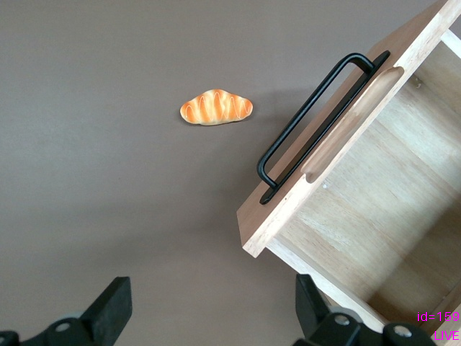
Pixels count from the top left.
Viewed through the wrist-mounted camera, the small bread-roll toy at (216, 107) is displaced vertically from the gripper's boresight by 119 millimeters up.
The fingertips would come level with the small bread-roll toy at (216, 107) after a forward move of 376 millimeters.
